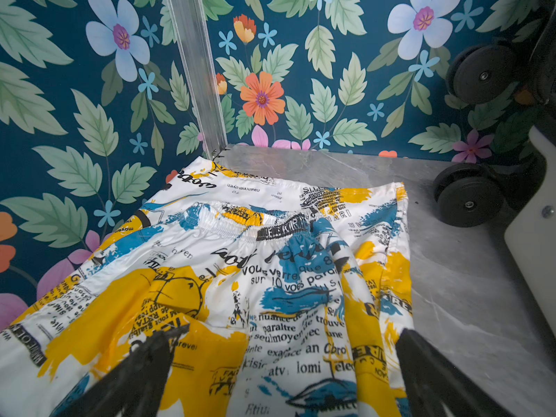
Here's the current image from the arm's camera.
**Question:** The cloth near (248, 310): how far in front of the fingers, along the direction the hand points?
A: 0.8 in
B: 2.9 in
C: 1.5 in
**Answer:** B: 2.9 in

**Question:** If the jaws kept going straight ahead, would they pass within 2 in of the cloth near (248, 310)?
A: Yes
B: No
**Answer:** B: No

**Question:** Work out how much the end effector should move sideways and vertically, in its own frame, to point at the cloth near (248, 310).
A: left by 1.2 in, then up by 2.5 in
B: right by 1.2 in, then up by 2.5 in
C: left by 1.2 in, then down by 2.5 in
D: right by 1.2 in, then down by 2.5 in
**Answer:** C: left by 1.2 in, then down by 2.5 in

